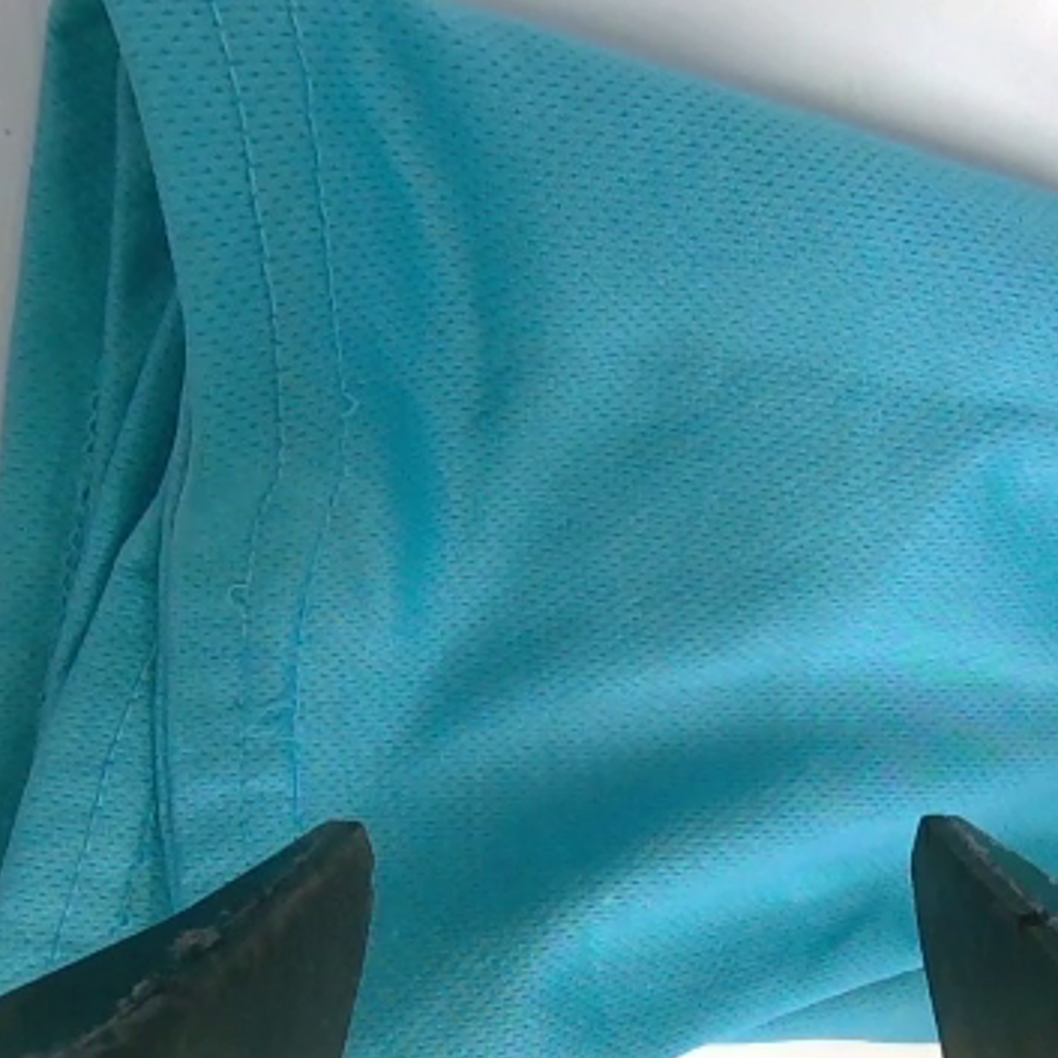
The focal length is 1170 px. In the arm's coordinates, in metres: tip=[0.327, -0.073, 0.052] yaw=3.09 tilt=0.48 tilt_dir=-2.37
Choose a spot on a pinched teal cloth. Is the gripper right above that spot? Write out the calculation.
Pinched teal cloth: pixel (624, 484)
Going straight down, the gripper lands at: (560, 710)
Error right in the image ≈ 0.012 m
Error up in the image ≈ 0.034 m
Image right, in the arm's axes = (cos(yaw), sin(yaw)) = (cos(3.09), sin(3.09)) = (-0.999, 0.052)
Image up, in the arm's axes = (-sin(yaw), cos(yaw)) = (-0.052, -0.999)
Move = error right × image right + error up × image up = 0.012 × (-0.999, 0.052) + 0.034 × (-0.052, -0.999) = (-0.014, -0.033) m
Target = tip + move = (0.327, -0.073) + (-0.014, -0.033) = (0.313, -0.106) m
Distance to move = √((-0.014)² + (-0.033)²) = 0.036 m
Lined up (within 0.02 m)? 0.036 ≥ 0.02, so no
